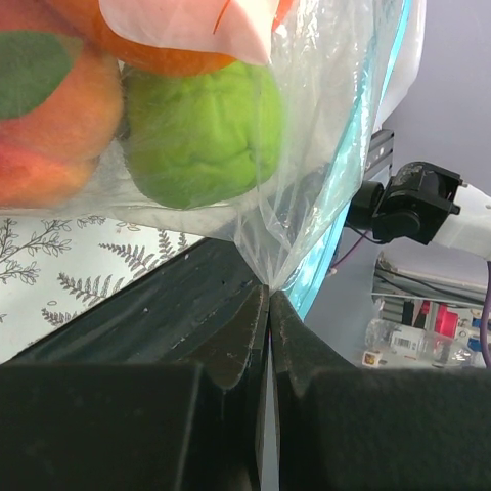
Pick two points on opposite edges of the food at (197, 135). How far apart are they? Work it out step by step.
True size ≈ 5.2 cm
Endpoints: (129, 140), (281, 131)
Apparent size = √((281 - 129)² + (140 - 131)²) = 152 px
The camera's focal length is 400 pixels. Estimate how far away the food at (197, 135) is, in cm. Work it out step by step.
Distance from the camera = focal length × true size / apparent size = 400 × 5.2 / 152 = 13.7 cm
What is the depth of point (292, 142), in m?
0.148
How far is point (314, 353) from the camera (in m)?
0.086
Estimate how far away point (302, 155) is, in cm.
15.0
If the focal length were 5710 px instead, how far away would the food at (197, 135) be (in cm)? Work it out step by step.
Distance from the camera = focal length × true size / apparent size = 5710 × 5.2 / 152 = 195.3 cm
